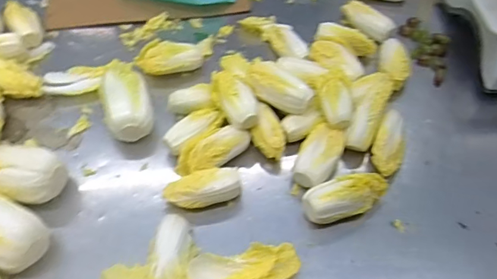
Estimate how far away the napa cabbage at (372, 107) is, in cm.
70.7
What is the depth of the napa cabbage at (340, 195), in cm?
61.9
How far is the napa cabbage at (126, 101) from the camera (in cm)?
71.5
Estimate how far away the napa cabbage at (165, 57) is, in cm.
79.9
